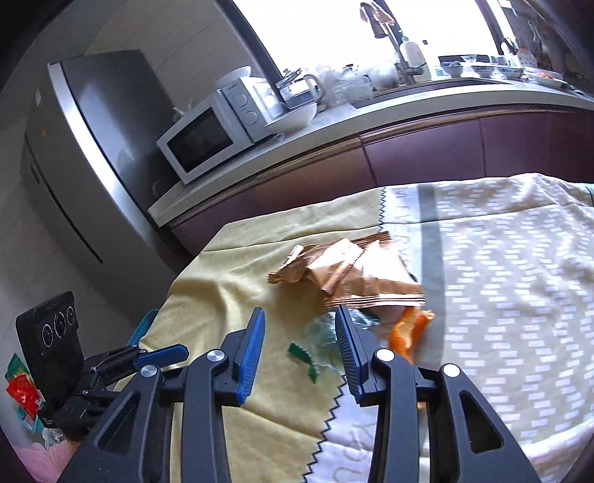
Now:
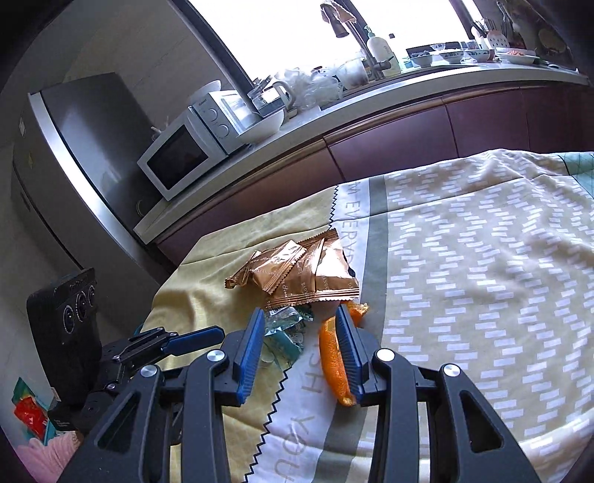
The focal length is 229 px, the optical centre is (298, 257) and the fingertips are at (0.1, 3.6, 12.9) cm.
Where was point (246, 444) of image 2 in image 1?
[298, 454]
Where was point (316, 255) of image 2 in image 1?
[372, 256]
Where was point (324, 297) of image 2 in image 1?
[389, 301]
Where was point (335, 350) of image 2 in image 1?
[406, 355]
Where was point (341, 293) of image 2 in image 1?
[407, 298]
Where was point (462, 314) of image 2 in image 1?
[511, 325]
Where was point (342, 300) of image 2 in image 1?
[407, 305]
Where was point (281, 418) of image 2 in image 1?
[341, 424]
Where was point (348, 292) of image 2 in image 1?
[414, 297]
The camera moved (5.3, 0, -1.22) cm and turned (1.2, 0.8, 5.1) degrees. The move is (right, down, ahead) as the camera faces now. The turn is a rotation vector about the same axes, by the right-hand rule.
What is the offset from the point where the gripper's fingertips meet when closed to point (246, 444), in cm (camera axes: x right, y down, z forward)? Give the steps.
In image 1: (298, 454)
Lens distortion: too large to triangulate
Depth by eye ≈ 13.2 cm
Right of the camera ≈ -4.1 cm
Down from the camera ≈ 14.9 cm
Offset = (right, down, depth) − fingertips = (-4.1, 14.9, 13.2) − (0.1, 3.6, 12.9) = (-4.2, 11.3, 0.3) cm
Would the fingertips close on that exact spot? no
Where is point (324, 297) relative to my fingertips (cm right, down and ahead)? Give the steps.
In image 1: (389, 301)
Lens distortion: too large to triangulate
Depth by eye ≈ 18.2 cm
Right of the camera = (x − centre x) × depth ÷ focal length = (324 − 298) × 18.2 ÷ 229 = 2.1 cm
Down from the camera = (y − centre y) × depth ÷ focal length = (297 − 257) × 18.2 ÷ 229 = 3.2 cm
Offset = (right, down, depth) − fingertips = (2.1, 3.2, 18.2) − (0.1, 3.6, 12.9) = (2.0, -0.4, 5.3) cm
Would the fingertips close on that exact spot? no
